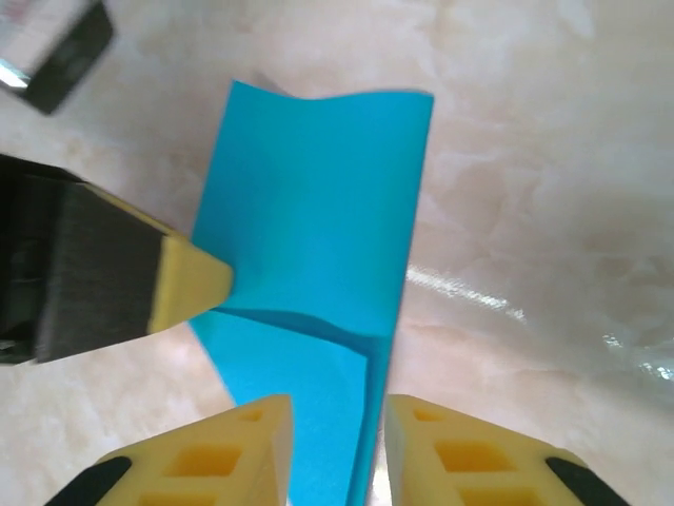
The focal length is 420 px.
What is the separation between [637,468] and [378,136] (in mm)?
144

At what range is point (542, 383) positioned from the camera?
0.14m

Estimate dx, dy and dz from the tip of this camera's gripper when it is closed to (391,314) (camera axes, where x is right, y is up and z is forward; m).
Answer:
(0.020, 0.013, 0.068)

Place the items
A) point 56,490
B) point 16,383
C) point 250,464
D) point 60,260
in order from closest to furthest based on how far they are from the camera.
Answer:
1. point 250,464
2. point 60,260
3. point 56,490
4. point 16,383

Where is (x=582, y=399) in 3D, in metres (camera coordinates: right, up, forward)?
(0.080, -0.046, 0.133)

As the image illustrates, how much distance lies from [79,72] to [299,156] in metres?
0.09

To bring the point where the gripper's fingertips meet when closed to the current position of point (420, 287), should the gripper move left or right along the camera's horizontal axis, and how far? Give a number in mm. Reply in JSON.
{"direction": "right", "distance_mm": 31}

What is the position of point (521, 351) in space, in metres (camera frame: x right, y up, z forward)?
(0.064, -0.032, 0.142)

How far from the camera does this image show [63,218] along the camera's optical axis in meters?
0.12

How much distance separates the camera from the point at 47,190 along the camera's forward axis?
0.411ft

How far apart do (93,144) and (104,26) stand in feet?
0.51

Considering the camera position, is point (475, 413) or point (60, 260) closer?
point (60, 260)

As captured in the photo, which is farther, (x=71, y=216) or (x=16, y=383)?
(x=16, y=383)

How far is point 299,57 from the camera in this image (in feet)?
0.63

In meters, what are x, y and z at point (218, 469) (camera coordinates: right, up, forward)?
(-0.021, -0.037, 0.072)

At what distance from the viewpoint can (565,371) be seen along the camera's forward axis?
136mm

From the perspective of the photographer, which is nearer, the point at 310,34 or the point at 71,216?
the point at 71,216

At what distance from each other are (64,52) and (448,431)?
141 mm

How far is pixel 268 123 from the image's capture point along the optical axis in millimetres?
188

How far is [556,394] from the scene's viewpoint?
0.14 m

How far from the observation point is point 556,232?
140 millimetres

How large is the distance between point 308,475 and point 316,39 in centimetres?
19.0

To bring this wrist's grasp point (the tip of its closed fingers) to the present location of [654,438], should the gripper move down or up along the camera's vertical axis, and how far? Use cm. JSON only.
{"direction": "down", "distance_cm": 1.9}

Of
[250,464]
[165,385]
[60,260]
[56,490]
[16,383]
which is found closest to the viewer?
[250,464]

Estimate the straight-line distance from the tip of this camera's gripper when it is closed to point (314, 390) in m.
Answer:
0.08

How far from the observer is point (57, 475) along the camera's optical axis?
24.4cm

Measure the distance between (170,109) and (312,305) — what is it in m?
0.14
